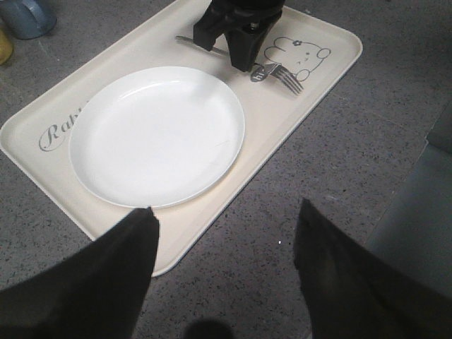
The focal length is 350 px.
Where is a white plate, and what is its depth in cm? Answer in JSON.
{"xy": [156, 138], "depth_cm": 37.8}
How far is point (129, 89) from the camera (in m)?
0.412
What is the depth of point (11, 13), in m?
0.463
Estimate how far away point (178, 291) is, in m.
0.291
